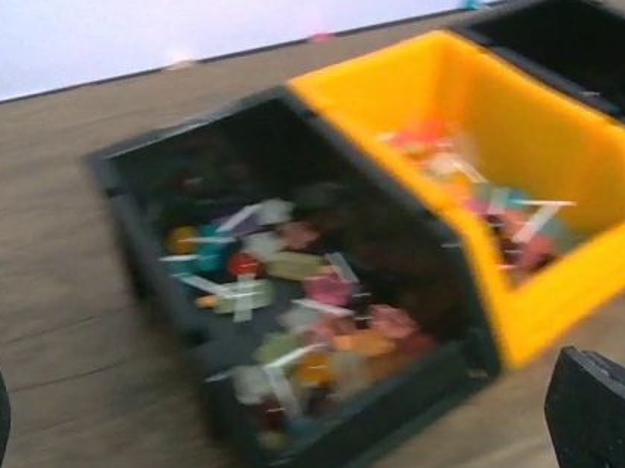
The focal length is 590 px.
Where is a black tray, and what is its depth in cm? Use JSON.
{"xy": [290, 149], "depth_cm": 33.5}
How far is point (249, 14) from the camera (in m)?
0.522
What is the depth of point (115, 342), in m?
0.298
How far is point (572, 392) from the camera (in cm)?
8.7
